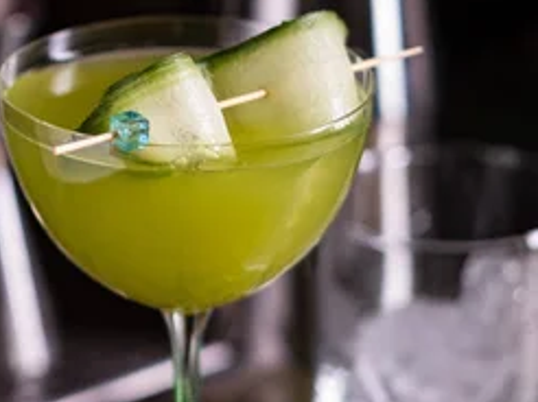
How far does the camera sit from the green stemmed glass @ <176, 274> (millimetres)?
938 mm.
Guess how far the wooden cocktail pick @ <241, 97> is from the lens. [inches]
36.2 in.
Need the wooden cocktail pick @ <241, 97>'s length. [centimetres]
10.3 cm.
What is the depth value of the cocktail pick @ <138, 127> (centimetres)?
89.8 cm.
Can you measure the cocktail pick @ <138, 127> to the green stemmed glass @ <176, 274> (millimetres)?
58 mm.
